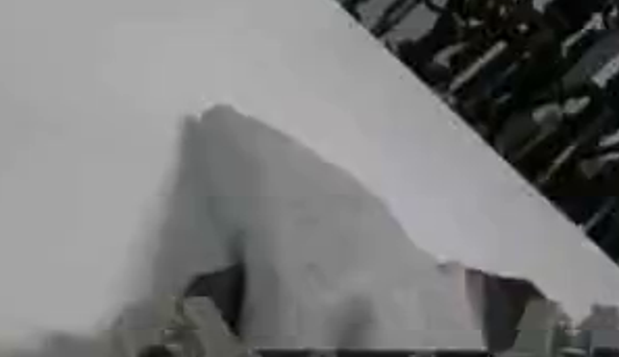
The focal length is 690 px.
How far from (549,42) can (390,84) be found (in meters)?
0.871

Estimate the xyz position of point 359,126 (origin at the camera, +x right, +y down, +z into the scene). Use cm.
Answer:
(3.2, -3.4, 44.3)

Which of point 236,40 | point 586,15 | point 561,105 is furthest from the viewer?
point 561,105

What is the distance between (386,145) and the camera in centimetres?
46.2

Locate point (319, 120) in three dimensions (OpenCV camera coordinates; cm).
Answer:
(0.6, -3.4, 39.8)

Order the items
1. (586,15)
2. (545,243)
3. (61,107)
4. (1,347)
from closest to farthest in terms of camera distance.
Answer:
(1,347), (61,107), (545,243), (586,15)

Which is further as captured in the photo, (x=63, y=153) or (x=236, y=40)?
(x=236, y=40)

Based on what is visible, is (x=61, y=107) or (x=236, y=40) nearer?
(x=61, y=107)

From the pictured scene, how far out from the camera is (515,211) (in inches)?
24.58

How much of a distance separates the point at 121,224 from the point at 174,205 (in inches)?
1.17

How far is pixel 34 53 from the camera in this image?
0.236 m

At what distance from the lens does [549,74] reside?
156.2 centimetres

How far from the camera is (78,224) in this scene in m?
0.204

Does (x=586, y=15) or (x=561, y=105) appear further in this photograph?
(x=561, y=105)

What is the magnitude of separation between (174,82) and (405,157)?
21.7cm

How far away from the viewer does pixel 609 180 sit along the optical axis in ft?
5.257

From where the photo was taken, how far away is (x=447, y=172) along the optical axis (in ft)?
1.748

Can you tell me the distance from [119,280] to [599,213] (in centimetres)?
160.0

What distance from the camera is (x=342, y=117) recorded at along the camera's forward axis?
42.8 cm

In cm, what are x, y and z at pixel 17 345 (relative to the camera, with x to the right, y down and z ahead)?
(-6.8, 3.9, 16.5)

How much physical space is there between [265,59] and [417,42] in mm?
767

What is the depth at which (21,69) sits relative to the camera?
0.737 ft

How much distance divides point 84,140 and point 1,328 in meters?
0.081
